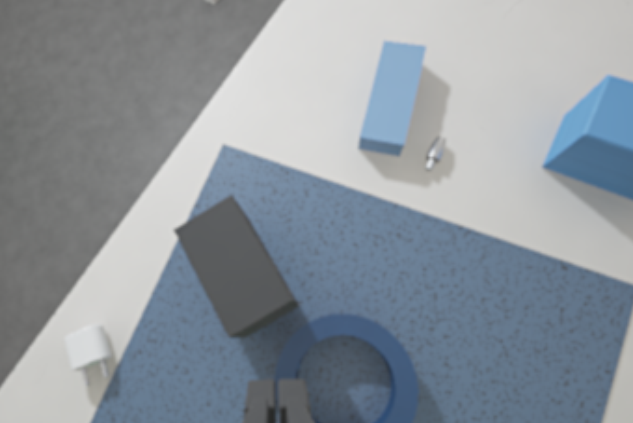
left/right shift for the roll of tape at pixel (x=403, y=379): 10 cm right.
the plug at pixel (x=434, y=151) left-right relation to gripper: Right.
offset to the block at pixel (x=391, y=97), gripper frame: 11 cm right, 16 cm up, 23 cm forward.
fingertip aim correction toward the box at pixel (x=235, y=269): 3 cm left, 2 cm up.
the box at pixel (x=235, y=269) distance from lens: 29 cm.
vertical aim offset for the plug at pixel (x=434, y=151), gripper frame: 12 cm up.
